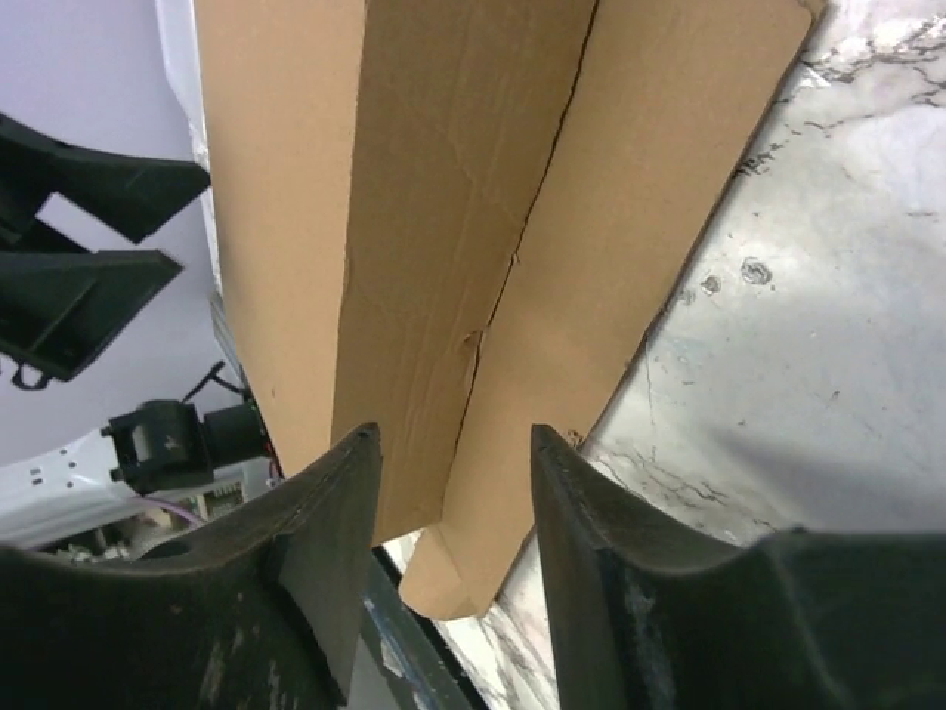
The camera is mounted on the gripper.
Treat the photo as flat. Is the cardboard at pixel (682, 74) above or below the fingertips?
above

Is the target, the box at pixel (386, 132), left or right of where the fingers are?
left

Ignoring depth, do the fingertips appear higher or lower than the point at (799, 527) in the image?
higher

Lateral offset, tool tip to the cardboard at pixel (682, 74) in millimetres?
right by 53 mm

